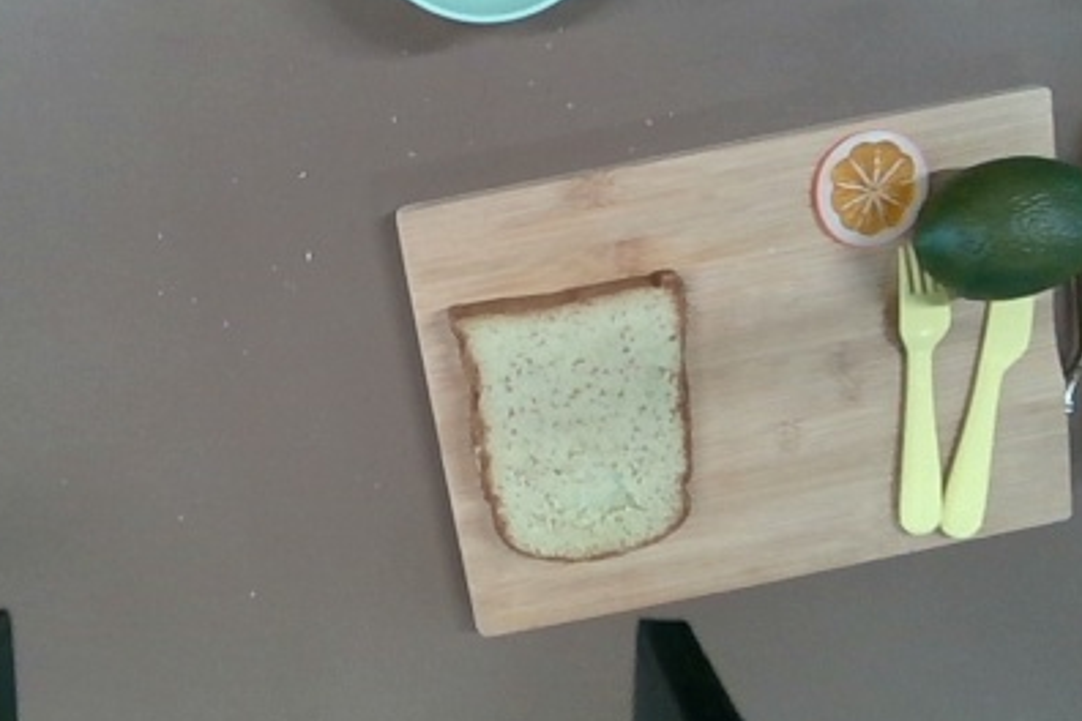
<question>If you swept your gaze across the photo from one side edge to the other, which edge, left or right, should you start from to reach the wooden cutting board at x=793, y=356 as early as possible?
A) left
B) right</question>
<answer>B</answer>
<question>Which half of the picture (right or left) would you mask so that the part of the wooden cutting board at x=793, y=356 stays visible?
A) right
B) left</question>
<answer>B</answer>
